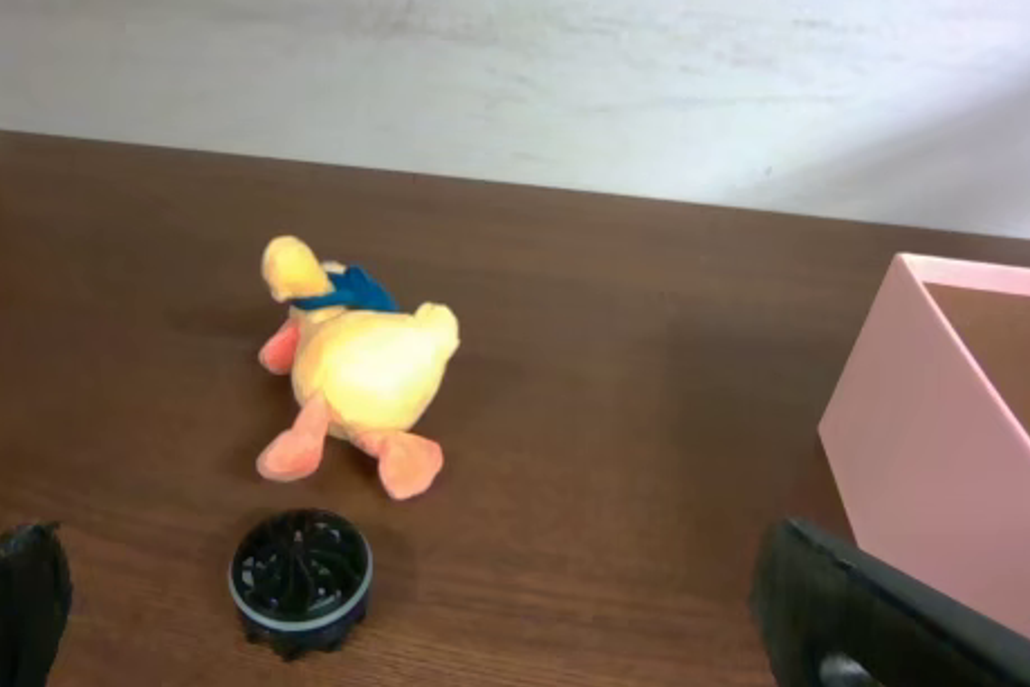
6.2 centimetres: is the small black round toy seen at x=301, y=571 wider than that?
No.
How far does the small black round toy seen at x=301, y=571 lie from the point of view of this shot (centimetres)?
25.9
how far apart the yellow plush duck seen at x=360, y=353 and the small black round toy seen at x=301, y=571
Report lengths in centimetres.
9.8
